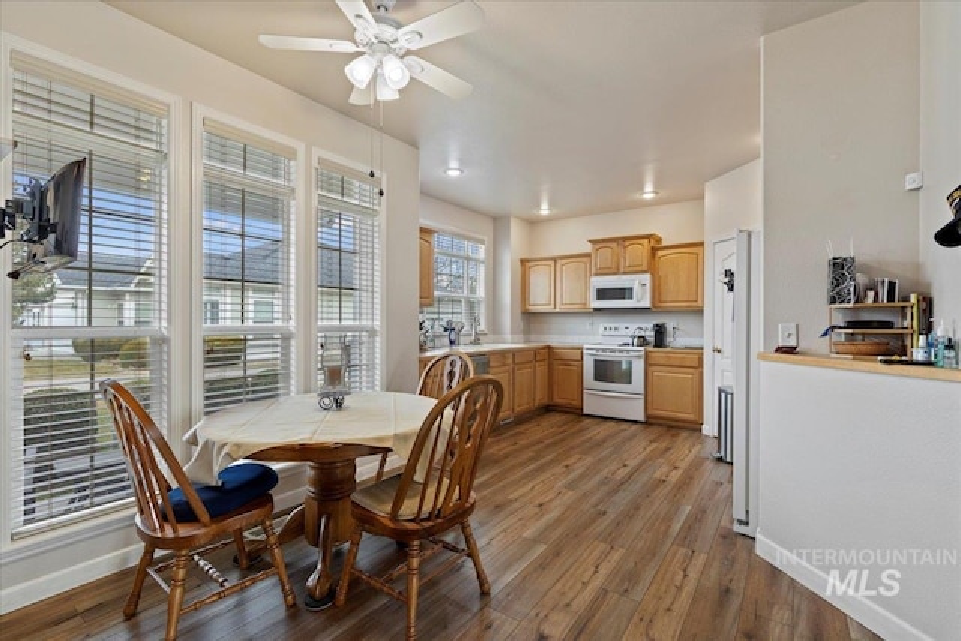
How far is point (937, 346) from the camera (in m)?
1.662
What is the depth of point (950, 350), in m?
1.623
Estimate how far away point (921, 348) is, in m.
1.761
